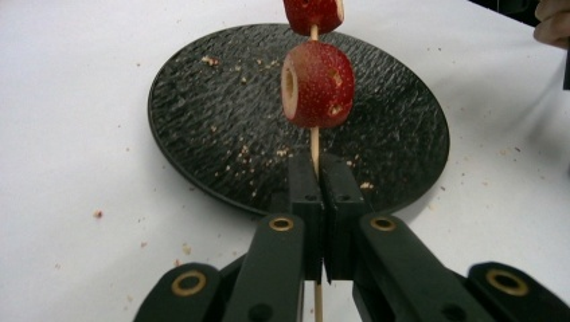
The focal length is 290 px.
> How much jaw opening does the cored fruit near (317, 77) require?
2.2 centimeters
